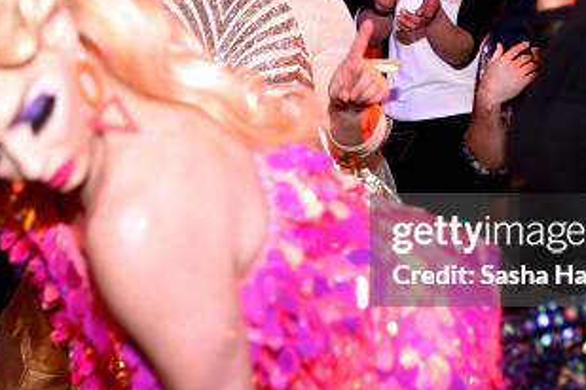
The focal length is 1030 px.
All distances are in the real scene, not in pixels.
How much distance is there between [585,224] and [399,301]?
0.32 metres

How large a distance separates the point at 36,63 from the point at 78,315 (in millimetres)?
542

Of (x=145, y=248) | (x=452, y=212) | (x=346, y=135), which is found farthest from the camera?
(x=452, y=212)

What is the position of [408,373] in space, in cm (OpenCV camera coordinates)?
(16, 25, 148)

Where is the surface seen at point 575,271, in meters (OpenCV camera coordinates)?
(0.39, 0.11, 1.45)

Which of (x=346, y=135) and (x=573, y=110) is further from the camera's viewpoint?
(x=346, y=135)

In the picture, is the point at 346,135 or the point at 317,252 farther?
the point at 346,135

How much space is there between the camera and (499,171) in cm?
277

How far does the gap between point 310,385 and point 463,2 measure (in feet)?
8.15

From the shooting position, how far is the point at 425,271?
156 centimetres

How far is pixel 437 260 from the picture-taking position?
1.59 metres

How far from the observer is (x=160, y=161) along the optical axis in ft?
4.00

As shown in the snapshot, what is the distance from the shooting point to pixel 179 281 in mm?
1174

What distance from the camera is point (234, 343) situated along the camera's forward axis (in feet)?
4.04

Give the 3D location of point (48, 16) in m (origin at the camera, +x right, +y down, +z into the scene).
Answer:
(-0.28, -0.21, 1.17)

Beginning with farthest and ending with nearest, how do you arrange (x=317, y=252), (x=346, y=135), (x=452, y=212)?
(x=452, y=212)
(x=346, y=135)
(x=317, y=252)

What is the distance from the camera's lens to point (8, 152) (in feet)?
3.84

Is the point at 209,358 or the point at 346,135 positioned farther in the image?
the point at 346,135

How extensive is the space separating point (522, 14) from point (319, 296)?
6.23 ft

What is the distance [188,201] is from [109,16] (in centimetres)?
25

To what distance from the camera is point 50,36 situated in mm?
1179

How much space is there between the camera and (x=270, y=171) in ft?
4.66

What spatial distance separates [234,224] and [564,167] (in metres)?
0.40
